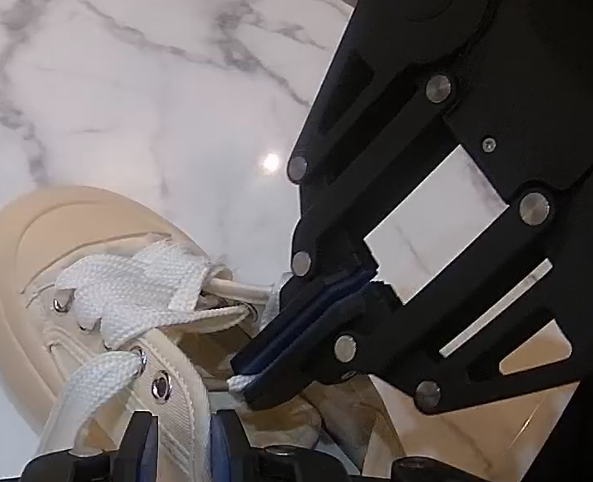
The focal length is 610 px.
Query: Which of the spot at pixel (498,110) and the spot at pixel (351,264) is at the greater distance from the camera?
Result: spot at pixel (351,264)
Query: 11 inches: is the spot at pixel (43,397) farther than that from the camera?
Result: no
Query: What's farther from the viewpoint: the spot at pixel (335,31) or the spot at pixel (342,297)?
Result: spot at pixel (335,31)
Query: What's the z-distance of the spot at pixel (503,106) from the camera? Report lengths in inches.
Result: 5.4
